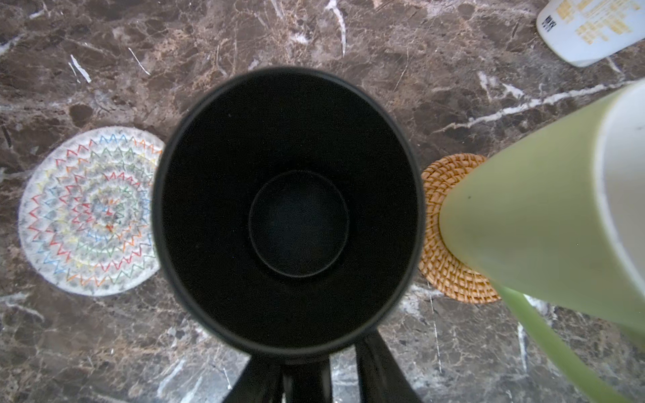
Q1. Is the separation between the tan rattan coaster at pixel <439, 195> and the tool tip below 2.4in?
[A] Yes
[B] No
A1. B

